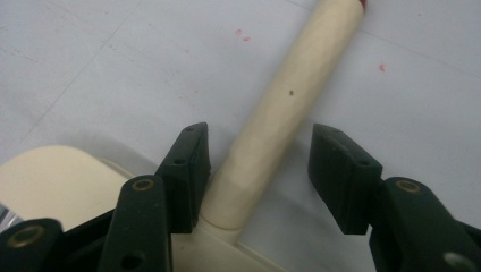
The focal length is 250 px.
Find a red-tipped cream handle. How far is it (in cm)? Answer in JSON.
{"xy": [243, 176], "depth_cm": 10.1}
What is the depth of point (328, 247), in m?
0.103
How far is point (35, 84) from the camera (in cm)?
12.7
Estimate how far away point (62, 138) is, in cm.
11.8
